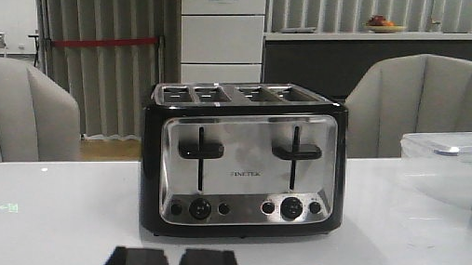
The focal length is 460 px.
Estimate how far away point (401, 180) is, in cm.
81.3
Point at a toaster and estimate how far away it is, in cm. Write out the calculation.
Location: (243, 159)
Endpoints: (141, 160), (344, 160)
Size in pixels = 344 - 141 = 203 px
Real size ≈ 24.9 cm
Depth = focal length * real size / size in pixels = 460 * 24.9 / 203 = 56.4 cm
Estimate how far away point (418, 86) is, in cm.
163.9
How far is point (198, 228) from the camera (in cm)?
57.2
